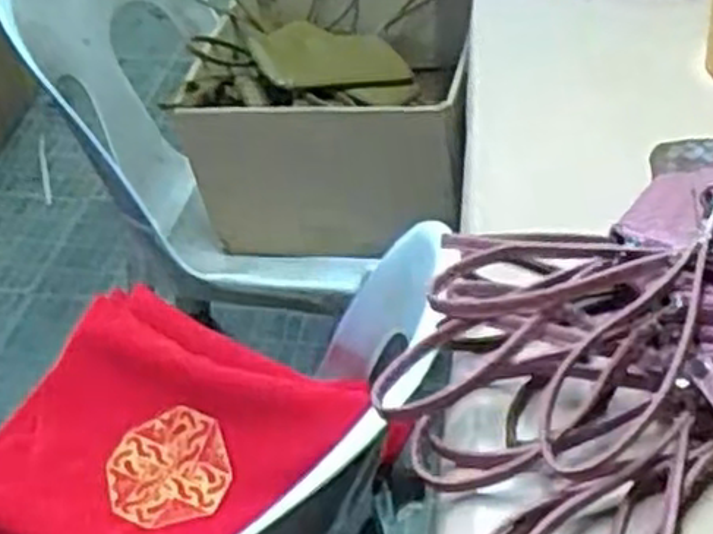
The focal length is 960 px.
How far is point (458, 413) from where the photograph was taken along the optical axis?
1.829 feet

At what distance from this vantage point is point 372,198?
46.84 inches

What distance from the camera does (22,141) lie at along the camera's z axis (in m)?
2.17

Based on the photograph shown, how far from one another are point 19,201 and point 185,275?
95.7cm

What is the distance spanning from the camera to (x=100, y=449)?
85.7 cm

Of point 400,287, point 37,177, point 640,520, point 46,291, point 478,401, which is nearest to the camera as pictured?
point 640,520

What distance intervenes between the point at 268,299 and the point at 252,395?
0.35 meters

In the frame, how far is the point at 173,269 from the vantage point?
123.4 centimetres

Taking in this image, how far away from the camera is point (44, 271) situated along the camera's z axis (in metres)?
1.87

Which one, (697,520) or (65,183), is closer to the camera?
(697,520)

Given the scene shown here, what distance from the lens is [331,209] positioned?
4.067 feet

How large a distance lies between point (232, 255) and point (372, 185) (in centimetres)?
22.4

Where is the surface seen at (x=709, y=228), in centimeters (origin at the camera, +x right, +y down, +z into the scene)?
(19.0, -2.1, 51.1)

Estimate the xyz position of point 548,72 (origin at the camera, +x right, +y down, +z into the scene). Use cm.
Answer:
(19.3, -19.6, 95.0)

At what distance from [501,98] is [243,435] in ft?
1.41

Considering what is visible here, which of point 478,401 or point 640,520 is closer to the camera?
point 640,520

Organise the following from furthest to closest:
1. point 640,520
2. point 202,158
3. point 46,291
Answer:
point 46,291 → point 202,158 → point 640,520

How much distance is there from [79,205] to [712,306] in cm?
169.3

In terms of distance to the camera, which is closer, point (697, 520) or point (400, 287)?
point (697, 520)

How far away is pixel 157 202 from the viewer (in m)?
1.31

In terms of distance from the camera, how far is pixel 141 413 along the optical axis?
87.7cm

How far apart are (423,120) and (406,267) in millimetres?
279

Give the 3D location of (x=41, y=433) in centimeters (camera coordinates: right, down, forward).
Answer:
(-28.4, 15.0, 88.3)
